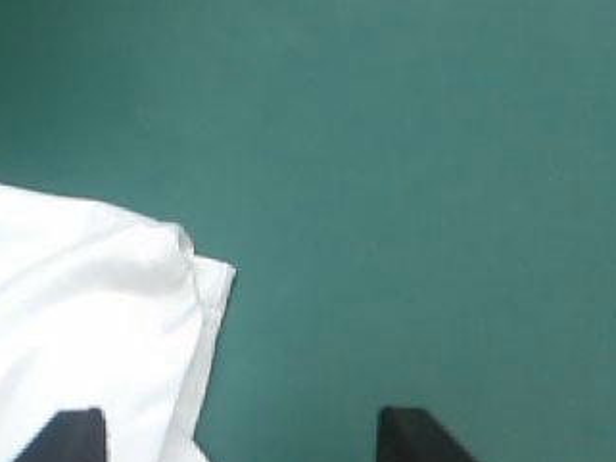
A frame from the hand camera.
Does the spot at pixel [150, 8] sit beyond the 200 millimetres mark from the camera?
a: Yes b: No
a
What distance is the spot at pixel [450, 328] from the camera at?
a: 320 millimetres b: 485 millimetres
a
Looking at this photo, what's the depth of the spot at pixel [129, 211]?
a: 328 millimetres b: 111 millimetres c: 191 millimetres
a
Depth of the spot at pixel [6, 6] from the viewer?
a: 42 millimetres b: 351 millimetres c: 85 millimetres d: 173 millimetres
b
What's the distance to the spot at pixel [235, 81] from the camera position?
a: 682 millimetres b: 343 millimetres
b
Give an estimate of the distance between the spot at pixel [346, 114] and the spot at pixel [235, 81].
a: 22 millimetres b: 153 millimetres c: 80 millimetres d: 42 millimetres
d
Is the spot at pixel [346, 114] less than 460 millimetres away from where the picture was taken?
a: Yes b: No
a
